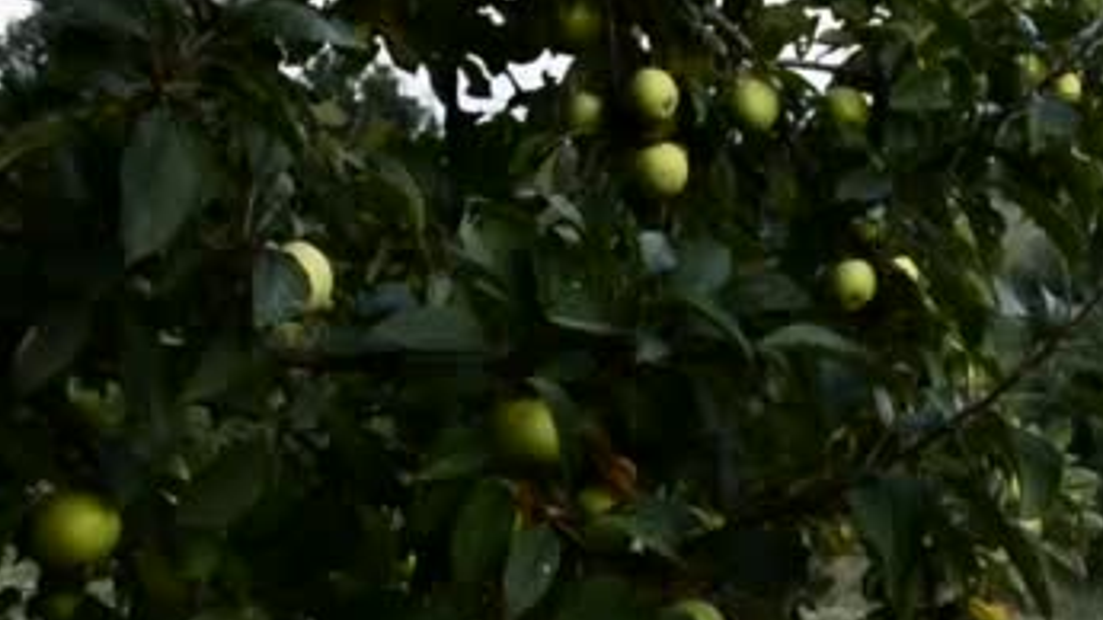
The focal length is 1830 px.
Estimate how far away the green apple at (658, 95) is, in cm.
197.0
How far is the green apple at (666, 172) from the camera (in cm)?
198.1
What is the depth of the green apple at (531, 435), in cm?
136.0
